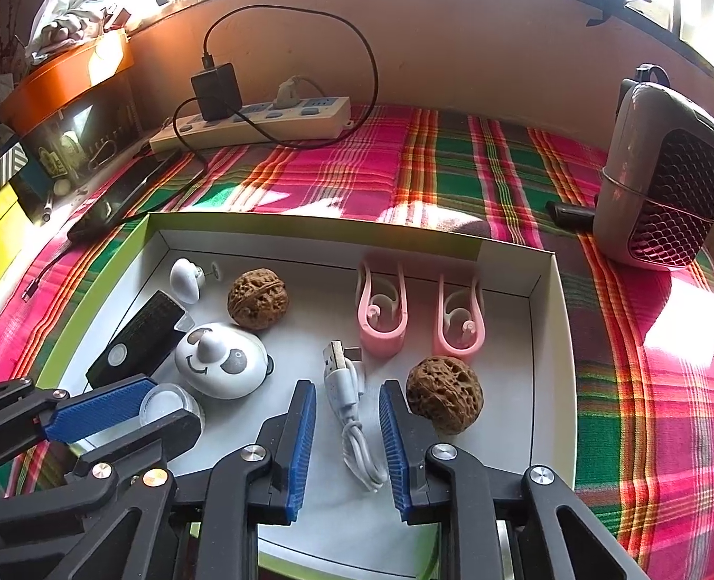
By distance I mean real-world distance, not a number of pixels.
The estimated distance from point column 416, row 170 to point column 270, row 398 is 21 centimetres.
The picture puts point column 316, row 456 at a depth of 12 centimetres.
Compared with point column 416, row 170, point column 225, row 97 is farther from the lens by 5 centimetres.
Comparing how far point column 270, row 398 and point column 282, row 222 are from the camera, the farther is point column 282, row 222.
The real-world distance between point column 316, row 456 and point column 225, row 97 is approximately 37 centimetres.
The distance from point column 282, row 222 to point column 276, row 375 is 8 centimetres.
